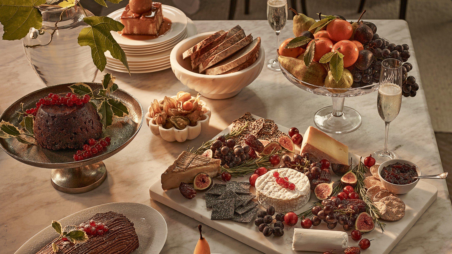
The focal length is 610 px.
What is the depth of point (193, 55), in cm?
148.6
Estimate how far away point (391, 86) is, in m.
1.21
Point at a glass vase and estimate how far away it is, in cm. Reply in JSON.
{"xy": [60, 46], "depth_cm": 131.6}
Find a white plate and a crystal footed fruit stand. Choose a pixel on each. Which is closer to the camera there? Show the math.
White plate: pixel (169, 35), depth ≈ 161.2 cm
Crystal footed fruit stand: pixel (337, 110), depth ≈ 143.5 cm
Comparison: 143.5 < 161.2
Answer: crystal footed fruit stand
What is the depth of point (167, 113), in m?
1.36
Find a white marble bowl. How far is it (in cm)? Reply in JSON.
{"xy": [212, 81], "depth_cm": 141.5}
